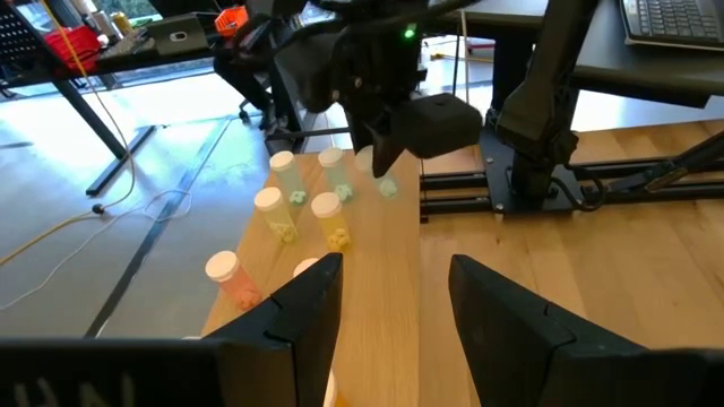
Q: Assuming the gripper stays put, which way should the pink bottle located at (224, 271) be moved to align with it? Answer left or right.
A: Right
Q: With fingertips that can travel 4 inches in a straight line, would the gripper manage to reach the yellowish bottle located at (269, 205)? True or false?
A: False
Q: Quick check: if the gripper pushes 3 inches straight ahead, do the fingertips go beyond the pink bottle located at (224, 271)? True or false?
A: False
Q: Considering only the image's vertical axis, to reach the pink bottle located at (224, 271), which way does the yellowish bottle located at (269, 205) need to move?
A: Down
